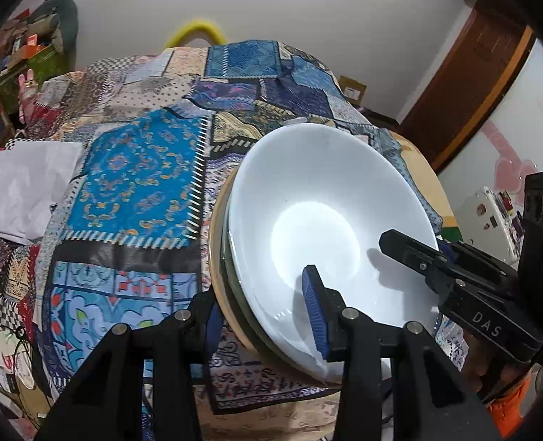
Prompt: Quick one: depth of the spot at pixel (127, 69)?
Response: 0.569m

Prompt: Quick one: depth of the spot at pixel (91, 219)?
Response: 0.200m

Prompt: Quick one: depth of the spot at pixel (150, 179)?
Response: 0.258m

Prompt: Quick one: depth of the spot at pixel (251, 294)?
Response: 0.079m

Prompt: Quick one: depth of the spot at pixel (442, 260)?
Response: 0.101m

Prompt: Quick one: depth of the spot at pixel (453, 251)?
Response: 0.130m

